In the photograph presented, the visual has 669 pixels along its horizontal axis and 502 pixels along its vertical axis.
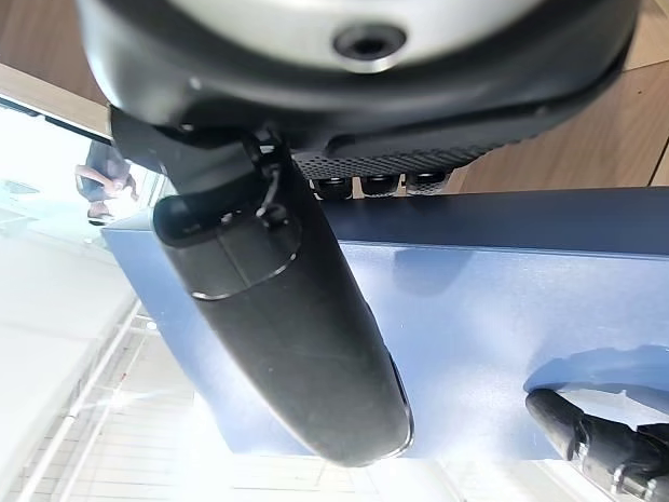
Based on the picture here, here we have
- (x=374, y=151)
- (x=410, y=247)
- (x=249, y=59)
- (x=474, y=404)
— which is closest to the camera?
(x=249, y=59)

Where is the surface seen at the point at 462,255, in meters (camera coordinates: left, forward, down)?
(-0.057, 0.144, 0.002)

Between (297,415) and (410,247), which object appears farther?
(410,247)

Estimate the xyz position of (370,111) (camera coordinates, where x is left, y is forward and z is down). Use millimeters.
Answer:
(-6, 53, -22)

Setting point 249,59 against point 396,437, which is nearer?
point 249,59

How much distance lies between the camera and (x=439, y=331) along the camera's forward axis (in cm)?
17.3

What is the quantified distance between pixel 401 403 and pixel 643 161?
53.4 cm

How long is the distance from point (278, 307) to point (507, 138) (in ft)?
0.179

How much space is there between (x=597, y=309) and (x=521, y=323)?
3.2 cm

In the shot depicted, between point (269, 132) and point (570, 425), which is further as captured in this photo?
point (570, 425)

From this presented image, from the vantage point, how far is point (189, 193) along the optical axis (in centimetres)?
5.9

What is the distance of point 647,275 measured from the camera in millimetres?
136

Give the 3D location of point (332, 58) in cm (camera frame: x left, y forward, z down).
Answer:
(0.0, 4.7, -2.7)

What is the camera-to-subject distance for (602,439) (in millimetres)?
151

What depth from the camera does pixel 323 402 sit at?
7.7 centimetres

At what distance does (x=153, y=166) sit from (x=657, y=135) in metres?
0.593

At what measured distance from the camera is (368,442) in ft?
0.279

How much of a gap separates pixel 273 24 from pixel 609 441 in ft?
0.697

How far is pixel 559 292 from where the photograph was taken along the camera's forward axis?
0.488ft

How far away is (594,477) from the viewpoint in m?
0.149

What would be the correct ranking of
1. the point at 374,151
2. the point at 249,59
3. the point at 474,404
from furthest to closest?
the point at 474,404
the point at 374,151
the point at 249,59

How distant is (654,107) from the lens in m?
0.431

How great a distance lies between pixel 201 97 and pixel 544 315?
0.565 ft
